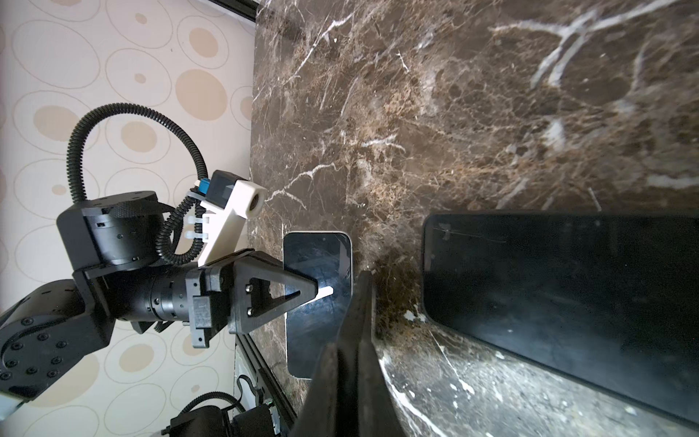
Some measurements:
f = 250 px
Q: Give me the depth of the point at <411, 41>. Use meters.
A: About 0.204 m from the camera.
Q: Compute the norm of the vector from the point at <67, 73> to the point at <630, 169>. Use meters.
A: My estimate is 0.760 m.
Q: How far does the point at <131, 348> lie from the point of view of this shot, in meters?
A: Approximately 0.533 m.
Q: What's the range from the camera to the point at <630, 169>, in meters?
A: 0.107 m from the camera.
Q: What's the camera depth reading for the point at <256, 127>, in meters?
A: It's 0.550 m away.
